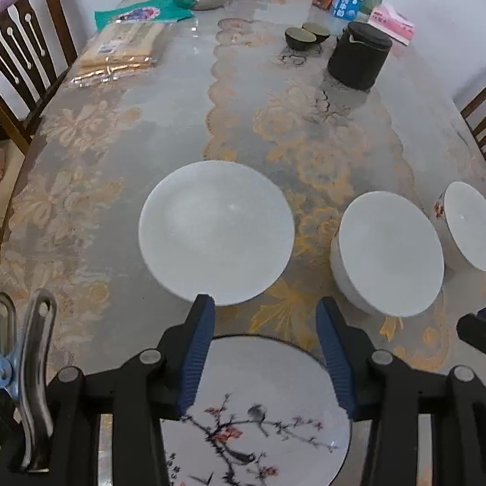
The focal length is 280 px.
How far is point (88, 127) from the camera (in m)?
0.313
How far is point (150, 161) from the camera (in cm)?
30.9
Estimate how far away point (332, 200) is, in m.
0.333
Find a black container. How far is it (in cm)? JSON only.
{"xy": [363, 46], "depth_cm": 36.0}
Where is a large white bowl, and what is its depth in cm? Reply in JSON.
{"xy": [217, 230], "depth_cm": 26.9}
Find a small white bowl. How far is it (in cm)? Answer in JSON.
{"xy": [464, 220], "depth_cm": 32.8}
